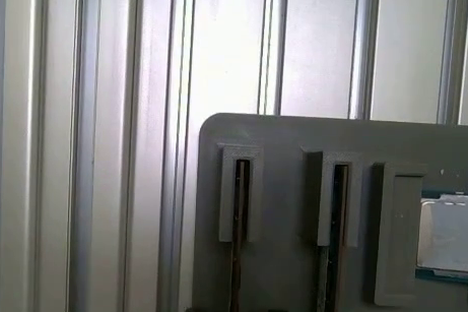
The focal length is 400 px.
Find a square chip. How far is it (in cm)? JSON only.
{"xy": [464, 226], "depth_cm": 15.9}
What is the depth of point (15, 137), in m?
0.169
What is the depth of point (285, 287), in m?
0.169
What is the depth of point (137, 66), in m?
0.168
